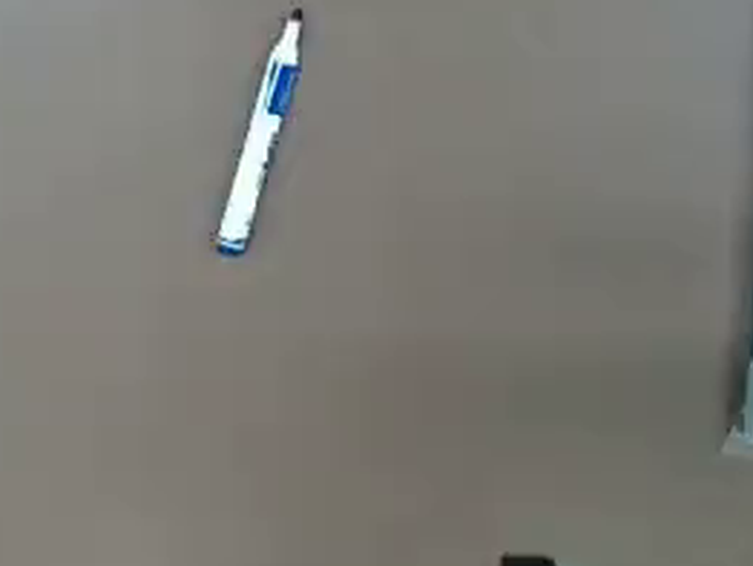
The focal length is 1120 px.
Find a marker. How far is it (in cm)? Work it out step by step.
Pixel: (257, 130)
Endpoints: (227, 255), (300, 10)
Span in the image = √((300 − 227)² + (255 − 10)²) = 256 px
Physical span ≈ 13.8 cm
Distance from the camera = focal length × physical span / span in the image = 1120 × 13.8 / 256 = 60.4 cm
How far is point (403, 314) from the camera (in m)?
0.617
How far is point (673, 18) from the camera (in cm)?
59.4
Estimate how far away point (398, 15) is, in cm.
60.0
